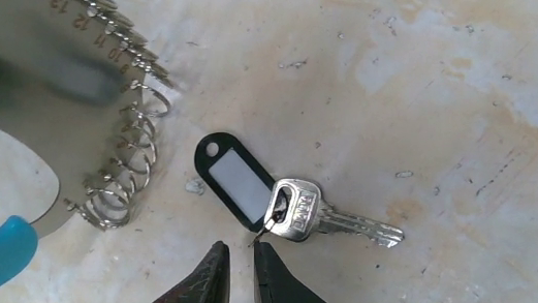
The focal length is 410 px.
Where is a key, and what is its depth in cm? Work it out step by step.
Position in the image: (298, 211)
Endpoints: (270, 201), (401, 240)
Apparent size = √((401 − 270)² + (240 − 201)²) = 137 px
Physical size ≈ 5.3 cm
Depth = focal length × physical size ÷ apparent size = 410 × 5.3 ÷ 137 = 15.9 cm
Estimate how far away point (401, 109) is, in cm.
15.4
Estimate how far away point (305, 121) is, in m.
0.163
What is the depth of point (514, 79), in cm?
14.4
